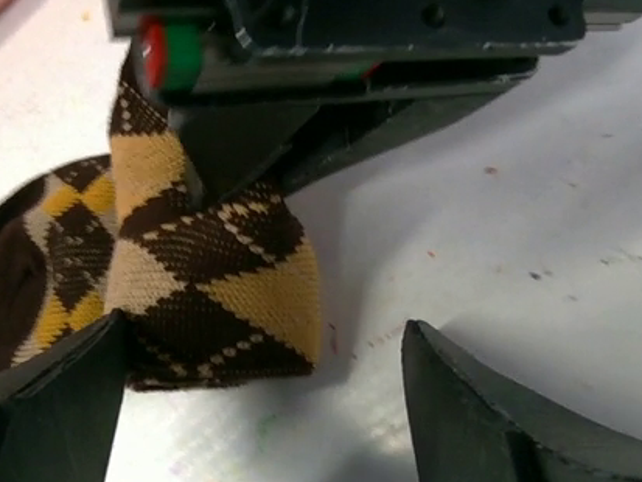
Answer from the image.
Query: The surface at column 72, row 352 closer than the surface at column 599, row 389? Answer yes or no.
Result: yes
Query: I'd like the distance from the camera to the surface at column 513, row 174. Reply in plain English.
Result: Around 6.6 in.
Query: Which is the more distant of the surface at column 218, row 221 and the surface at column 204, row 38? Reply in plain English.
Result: The surface at column 218, row 221 is further.
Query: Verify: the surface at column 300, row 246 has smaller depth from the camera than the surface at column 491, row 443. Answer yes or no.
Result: no
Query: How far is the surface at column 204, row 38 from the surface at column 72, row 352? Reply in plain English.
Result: Around 2.8 in.
